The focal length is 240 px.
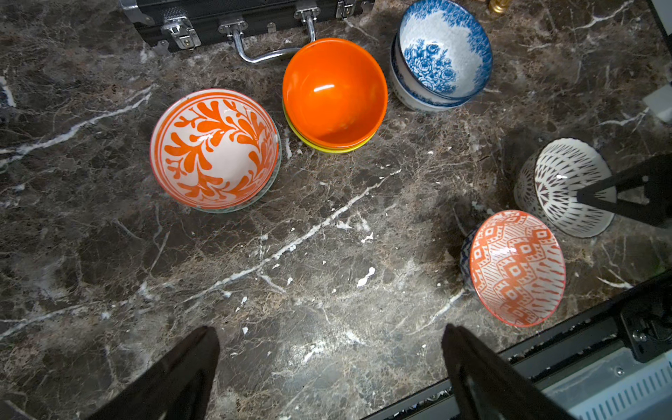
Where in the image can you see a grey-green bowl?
(273, 179)

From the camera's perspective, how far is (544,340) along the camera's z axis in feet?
1.01

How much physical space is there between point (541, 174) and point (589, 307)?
184 mm

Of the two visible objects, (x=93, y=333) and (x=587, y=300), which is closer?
(x=93, y=333)

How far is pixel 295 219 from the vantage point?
0.29 meters

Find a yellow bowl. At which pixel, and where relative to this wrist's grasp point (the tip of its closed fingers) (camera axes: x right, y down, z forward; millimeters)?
(337, 151), offset (8, -102, 154)

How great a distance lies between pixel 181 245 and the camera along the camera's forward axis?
0.881ft

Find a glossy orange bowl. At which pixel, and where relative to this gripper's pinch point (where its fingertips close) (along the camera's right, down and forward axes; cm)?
[335, 91], offset (0.6, -17.5, 18.6)

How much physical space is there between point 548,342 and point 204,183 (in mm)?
465

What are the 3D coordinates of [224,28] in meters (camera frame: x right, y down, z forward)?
(-0.126, -0.197, 0.282)

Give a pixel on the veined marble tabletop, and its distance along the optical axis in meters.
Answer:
(291, 254), 0.282 meters

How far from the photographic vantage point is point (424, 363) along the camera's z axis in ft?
0.93

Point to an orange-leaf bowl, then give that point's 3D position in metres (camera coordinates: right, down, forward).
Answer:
(214, 149), at (-0.128, -0.056, 0.261)

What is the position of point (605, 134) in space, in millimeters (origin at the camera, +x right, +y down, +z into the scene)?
(427, -100, 364)

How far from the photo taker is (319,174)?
300 millimetres

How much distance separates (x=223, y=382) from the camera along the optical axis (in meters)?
0.26

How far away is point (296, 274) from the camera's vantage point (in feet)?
0.92

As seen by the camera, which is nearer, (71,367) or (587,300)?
(71,367)

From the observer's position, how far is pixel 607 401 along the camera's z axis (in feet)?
0.99

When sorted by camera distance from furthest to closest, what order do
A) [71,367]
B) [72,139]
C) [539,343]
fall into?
[539,343] → [72,139] → [71,367]

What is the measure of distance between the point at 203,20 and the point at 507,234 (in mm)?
432

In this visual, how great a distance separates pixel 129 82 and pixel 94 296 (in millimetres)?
235
